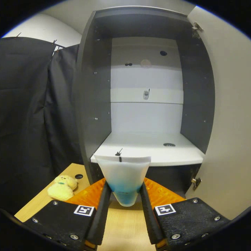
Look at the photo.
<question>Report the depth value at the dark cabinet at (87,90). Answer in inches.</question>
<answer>11.1 inches</answer>
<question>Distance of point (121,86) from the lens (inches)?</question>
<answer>20.4 inches</answer>
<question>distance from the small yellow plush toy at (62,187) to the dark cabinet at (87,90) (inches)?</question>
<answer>18.6 inches</answer>
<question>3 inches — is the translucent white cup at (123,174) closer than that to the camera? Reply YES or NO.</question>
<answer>NO</answer>
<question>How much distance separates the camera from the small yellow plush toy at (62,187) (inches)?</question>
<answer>15.0 inches</answer>
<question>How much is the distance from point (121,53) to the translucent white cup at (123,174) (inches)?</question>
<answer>24.0 inches</answer>
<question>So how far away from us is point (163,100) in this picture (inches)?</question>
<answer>20.1 inches</answer>
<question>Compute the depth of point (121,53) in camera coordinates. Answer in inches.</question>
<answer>18.8 inches</answer>
